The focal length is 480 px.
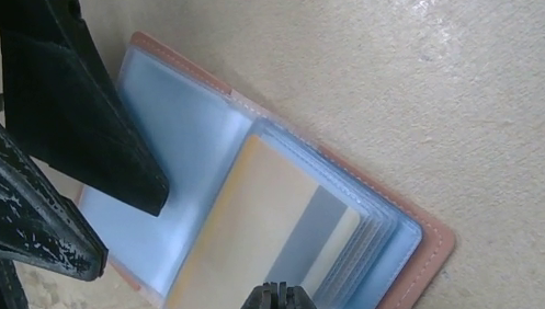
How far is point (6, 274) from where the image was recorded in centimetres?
29.3

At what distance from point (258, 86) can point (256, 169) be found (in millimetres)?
38

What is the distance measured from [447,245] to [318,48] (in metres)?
0.084

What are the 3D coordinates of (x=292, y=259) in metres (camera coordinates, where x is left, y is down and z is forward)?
(-0.007, 0.037, 0.164)

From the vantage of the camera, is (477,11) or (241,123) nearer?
(477,11)

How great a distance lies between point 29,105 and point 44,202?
0.064 metres

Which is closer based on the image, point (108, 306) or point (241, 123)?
point (241, 123)

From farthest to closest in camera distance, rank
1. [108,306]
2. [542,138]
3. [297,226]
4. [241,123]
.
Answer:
1. [108,306]
2. [241,123]
3. [297,226]
4. [542,138]

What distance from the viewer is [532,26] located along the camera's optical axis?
0.466ft

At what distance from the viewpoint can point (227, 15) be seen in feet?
0.664

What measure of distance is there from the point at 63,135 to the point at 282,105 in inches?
3.47

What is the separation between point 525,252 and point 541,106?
0.145ft

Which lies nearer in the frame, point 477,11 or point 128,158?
point 477,11

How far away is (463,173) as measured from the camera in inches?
5.93

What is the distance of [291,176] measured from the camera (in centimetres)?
16.6

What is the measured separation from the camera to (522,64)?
0.469ft

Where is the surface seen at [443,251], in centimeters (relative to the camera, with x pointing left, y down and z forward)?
(-5.6, 3.2, 15.2)

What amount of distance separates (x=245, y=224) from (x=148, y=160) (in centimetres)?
4.7

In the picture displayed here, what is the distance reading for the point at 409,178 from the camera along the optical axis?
6.29 inches

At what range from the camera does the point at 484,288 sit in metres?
0.146

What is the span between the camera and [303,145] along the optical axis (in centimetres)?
17.6

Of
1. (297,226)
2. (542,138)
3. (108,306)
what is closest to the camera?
(542,138)

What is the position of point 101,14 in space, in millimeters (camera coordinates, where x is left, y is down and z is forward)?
(85, -69, 244)
